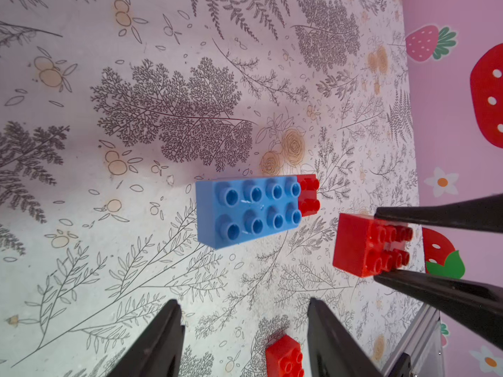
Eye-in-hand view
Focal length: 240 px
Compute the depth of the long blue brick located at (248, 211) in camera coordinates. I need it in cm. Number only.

12.9

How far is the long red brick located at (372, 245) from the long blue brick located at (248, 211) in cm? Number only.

7.9

